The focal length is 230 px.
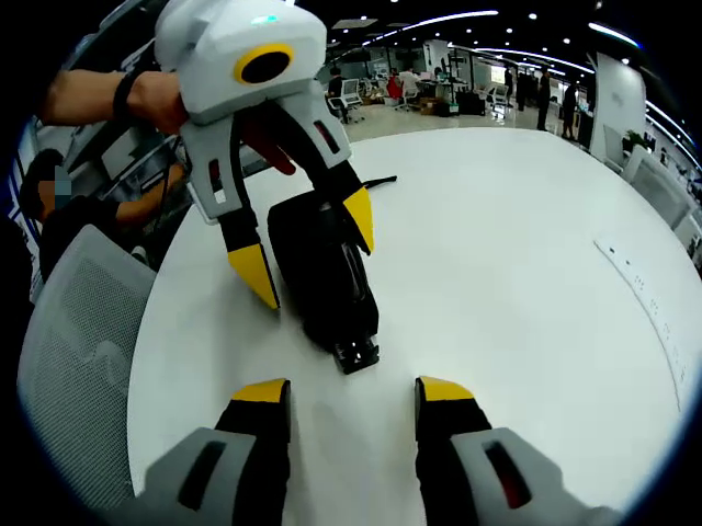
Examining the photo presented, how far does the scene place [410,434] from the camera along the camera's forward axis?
0.357 feet

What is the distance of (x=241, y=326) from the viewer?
0.181m

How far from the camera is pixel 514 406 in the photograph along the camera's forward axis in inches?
4.05

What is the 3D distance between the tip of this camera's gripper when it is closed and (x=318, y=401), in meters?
0.036

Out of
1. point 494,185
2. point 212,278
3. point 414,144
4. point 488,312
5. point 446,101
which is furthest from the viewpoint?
point 446,101

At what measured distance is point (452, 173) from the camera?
304 mm

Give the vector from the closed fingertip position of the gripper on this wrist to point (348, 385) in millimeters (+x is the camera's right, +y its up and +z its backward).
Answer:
(-8, -13, -12)

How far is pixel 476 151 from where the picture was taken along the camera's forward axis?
36.2cm

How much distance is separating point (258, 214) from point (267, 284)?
8.25 inches

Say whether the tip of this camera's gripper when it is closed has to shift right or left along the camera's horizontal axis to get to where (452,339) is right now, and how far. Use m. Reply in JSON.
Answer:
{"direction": "right", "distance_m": 0.064}

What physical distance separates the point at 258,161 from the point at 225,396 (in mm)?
901

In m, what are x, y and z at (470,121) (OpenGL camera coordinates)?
(2.029, 2.618, -3.072)

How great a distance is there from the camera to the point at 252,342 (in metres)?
0.169

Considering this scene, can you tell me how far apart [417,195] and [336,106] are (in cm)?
413.4

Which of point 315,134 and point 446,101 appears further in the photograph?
point 446,101

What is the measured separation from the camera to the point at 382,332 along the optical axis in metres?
0.160

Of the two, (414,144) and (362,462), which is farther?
(414,144)

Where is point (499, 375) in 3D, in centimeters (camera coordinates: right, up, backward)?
(9.7, -7.0, -12.0)

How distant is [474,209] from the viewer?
238 millimetres

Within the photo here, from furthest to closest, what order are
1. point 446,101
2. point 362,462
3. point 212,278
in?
1. point 446,101
2. point 212,278
3. point 362,462

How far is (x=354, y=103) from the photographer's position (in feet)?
11.153

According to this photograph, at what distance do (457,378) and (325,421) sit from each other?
89 mm

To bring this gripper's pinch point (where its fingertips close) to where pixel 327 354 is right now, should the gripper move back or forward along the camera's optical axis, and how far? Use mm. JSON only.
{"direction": "forward", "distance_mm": 29}

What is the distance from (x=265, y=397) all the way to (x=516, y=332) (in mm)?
167

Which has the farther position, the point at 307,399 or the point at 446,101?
the point at 446,101

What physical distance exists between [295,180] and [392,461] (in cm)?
39.8

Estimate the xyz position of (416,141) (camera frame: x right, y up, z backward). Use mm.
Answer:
(130, 269, -421)
